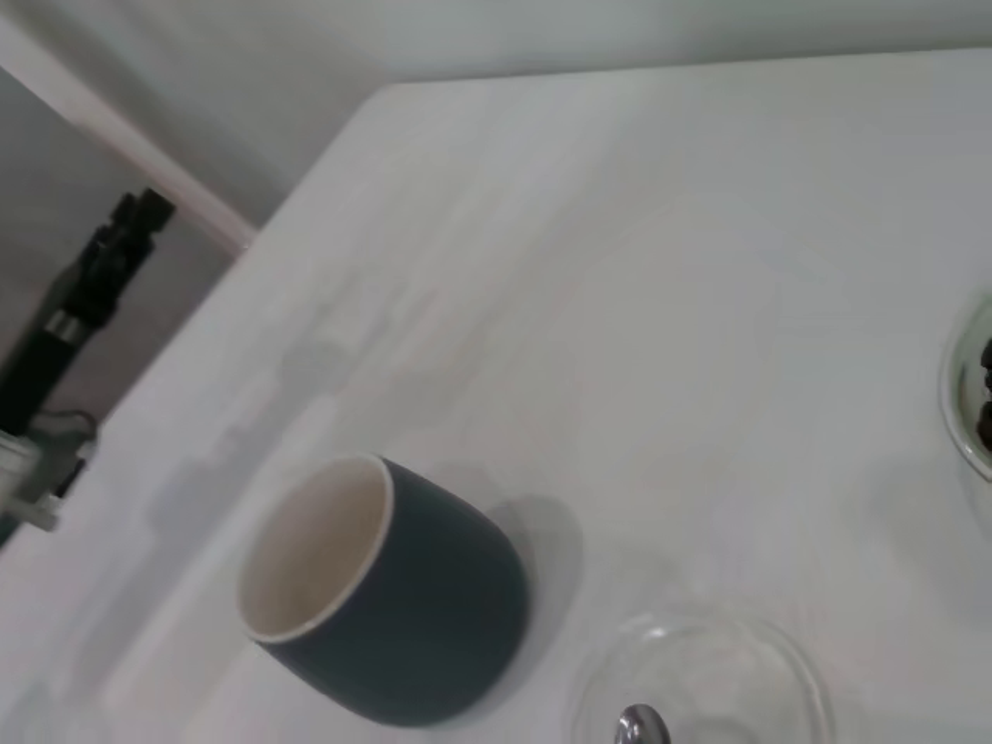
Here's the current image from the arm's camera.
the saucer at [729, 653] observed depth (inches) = 12.1
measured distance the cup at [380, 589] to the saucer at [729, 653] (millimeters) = 116
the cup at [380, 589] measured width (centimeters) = 10.8
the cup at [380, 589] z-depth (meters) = 0.315
